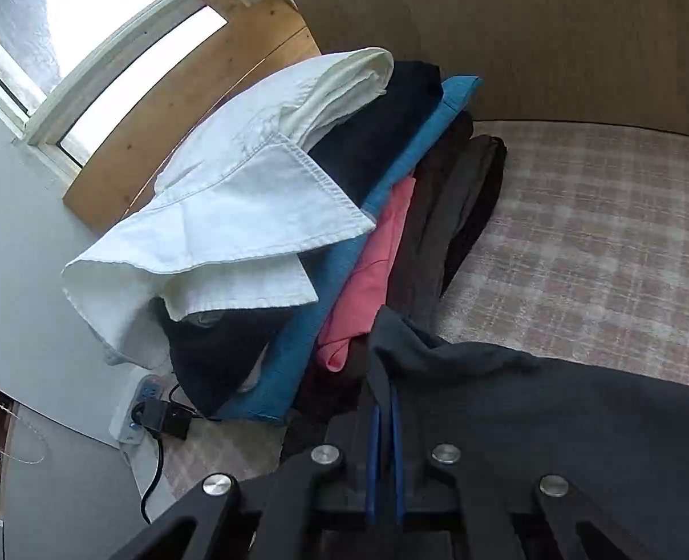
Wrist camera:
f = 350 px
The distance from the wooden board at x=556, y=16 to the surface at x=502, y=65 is eighty-four millimetres.
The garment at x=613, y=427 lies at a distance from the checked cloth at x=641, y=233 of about one hundred fifty millimetres.
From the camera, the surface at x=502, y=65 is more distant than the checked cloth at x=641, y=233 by one hundred one millimetres.
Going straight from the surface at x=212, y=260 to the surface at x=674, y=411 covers two hundred twenty-two millimetres.
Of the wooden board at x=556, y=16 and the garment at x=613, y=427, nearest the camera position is the garment.
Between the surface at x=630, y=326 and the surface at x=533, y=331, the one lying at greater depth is the surface at x=533, y=331.
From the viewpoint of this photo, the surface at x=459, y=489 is fifty-eight millimetres away.
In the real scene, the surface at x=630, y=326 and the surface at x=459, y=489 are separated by one hundred seventy-nine millimetres, point to point.
